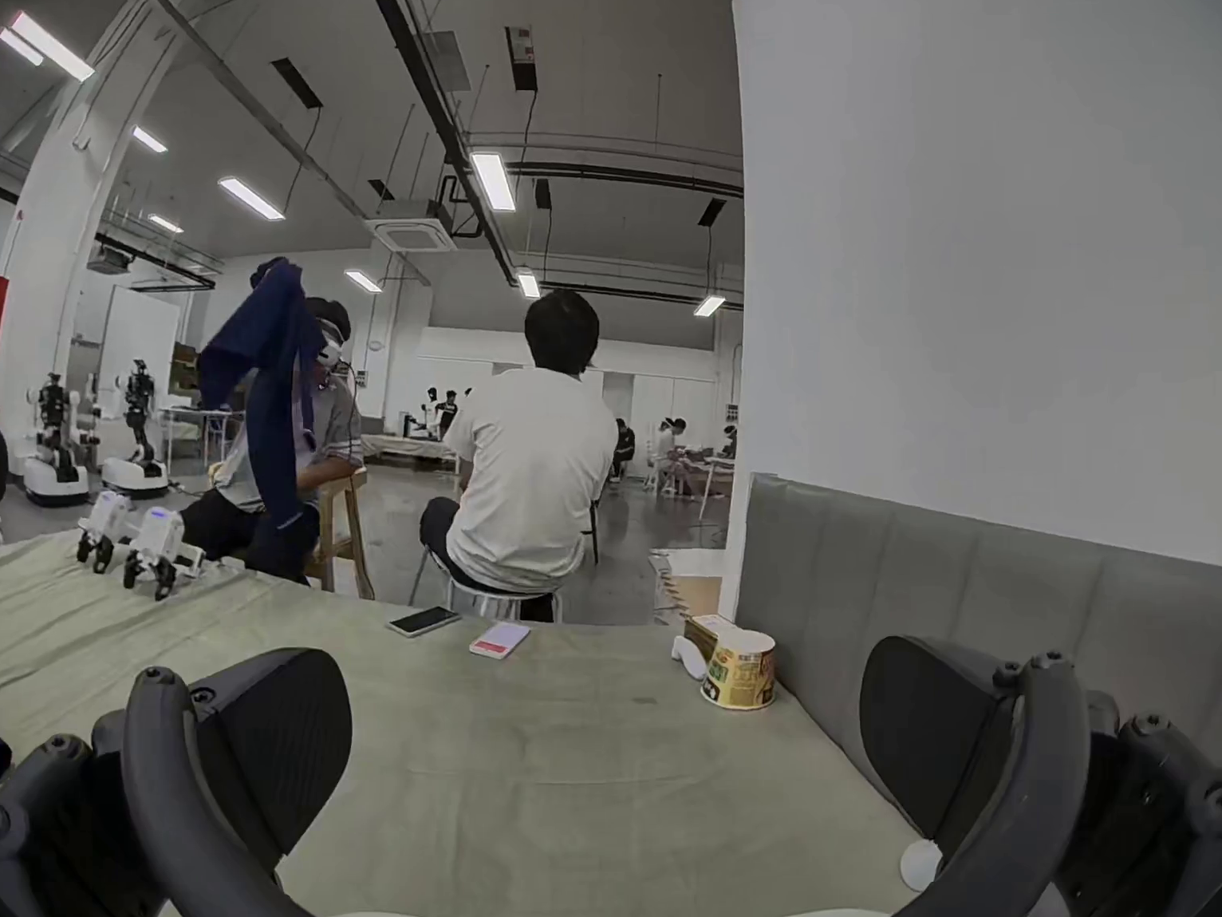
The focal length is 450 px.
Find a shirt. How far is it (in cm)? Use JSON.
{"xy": [536, 436], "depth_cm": 114.8}
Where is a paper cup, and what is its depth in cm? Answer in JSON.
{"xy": [739, 679], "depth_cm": 65.1}
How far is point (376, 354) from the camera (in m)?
8.428
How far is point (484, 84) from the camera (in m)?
4.779
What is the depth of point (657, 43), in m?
3.955
